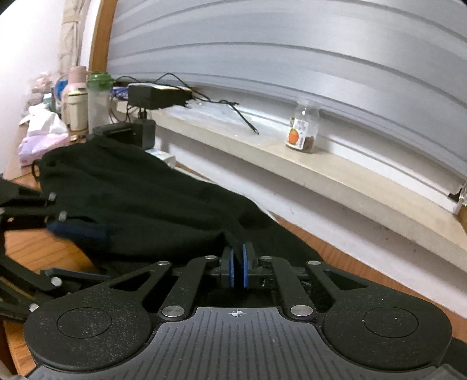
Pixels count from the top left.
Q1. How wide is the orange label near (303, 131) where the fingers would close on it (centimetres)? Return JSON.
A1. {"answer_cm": 2.8}

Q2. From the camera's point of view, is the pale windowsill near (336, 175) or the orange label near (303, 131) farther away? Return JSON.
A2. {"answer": "orange label"}

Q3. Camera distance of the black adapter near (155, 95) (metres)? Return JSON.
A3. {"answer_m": 0.453}

